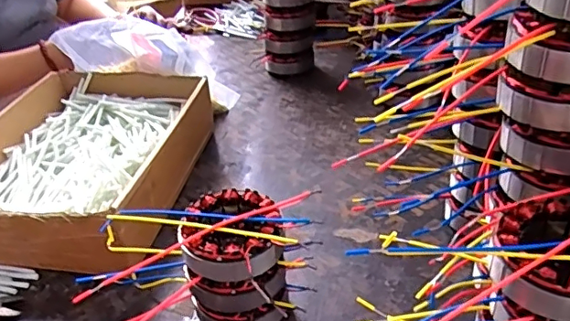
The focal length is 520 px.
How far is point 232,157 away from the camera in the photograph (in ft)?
2.348

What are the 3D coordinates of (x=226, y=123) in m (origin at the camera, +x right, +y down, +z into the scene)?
(-0.090, -0.057, 0.793)

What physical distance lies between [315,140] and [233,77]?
0.246 metres

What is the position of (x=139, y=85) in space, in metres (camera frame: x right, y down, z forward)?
(-0.211, -0.108, 0.752)

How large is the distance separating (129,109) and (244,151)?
170 mm

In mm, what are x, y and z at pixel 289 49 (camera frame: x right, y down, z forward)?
(7, -184, 880)

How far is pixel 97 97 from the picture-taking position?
0.753 metres

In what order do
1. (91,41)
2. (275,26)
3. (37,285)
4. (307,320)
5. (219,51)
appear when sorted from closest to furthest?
(307,320), (37,285), (91,41), (275,26), (219,51)

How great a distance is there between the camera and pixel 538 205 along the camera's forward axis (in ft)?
1.213

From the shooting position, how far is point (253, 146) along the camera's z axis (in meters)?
0.733

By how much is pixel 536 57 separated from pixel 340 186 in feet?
1.099

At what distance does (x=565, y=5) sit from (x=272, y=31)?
60.1 centimetres

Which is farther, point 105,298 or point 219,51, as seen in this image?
point 219,51

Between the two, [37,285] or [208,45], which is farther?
[208,45]

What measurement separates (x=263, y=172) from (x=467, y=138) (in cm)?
28.0

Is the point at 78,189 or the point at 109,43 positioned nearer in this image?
the point at 78,189

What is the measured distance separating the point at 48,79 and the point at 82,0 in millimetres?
465

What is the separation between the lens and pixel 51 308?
50.1 cm

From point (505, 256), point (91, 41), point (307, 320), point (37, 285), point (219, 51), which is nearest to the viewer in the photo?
point (505, 256)

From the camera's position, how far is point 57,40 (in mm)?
716

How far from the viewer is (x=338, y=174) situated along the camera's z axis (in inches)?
26.32

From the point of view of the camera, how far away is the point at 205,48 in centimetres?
103.1

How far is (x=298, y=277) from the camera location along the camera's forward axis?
51.9 cm
